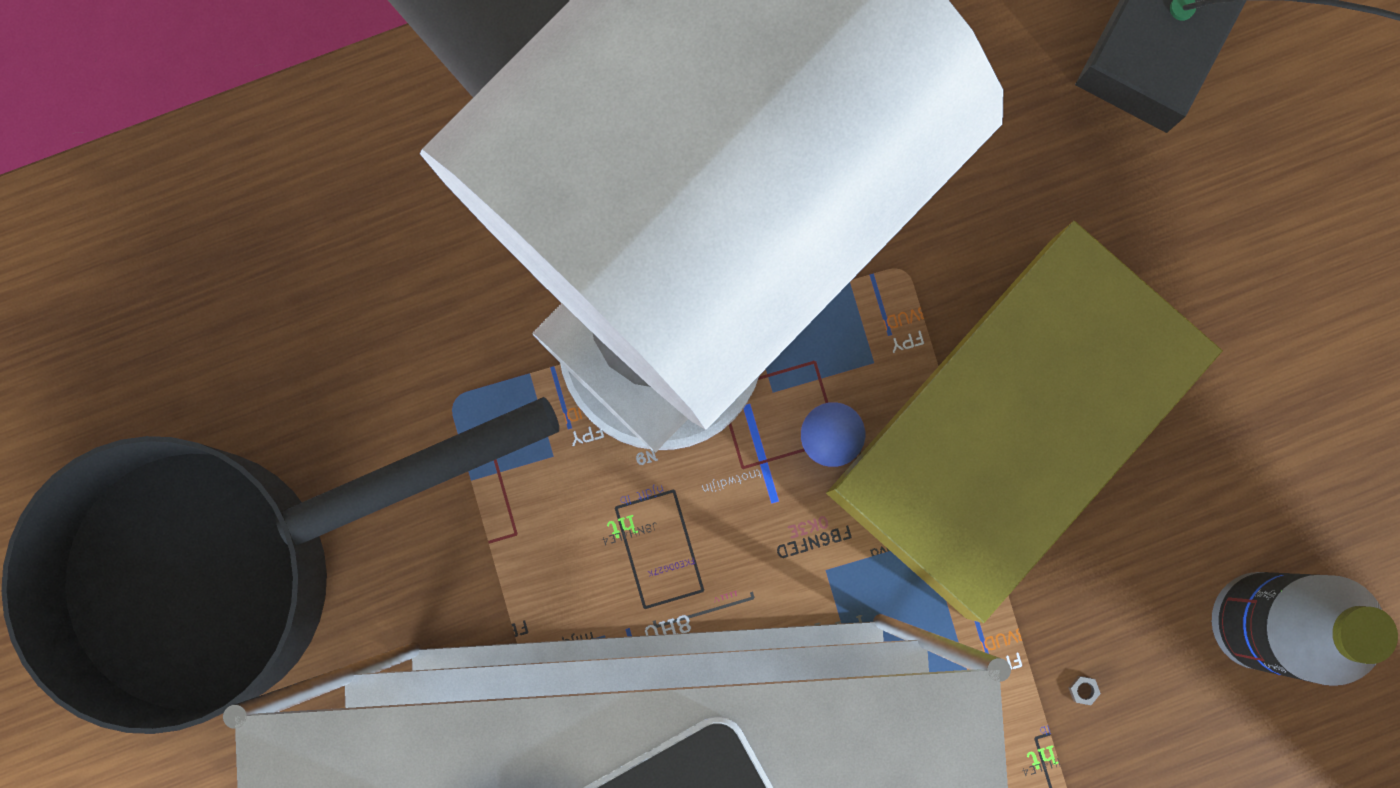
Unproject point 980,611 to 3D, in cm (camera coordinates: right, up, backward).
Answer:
(16.4, -12.7, -106.8)

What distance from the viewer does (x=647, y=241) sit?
396 millimetres

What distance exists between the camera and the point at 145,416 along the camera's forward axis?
3.772ft

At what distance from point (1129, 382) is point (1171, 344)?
0.111 ft

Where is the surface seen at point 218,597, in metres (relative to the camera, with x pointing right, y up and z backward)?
(-0.300, -0.127, -1.136)

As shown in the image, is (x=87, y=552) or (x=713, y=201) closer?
(x=713, y=201)

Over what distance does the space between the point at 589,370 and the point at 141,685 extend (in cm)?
37.9

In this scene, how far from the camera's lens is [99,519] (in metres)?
1.140

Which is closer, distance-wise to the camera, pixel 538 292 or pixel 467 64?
pixel 467 64

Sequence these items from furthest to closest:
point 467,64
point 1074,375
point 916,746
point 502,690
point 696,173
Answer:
point 1074,375, point 502,690, point 916,746, point 467,64, point 696,173

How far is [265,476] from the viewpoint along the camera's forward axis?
1097mm

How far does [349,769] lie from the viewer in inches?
27.21

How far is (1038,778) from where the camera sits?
1.131 m

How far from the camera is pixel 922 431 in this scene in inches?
42.39

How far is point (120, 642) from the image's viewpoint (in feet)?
3.720

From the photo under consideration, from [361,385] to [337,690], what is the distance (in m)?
0.191

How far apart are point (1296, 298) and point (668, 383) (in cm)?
84.4

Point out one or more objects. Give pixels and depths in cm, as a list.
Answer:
- nut [1093, 690]: 113.2 cm
- box [1024, 423]: 107.7 cm
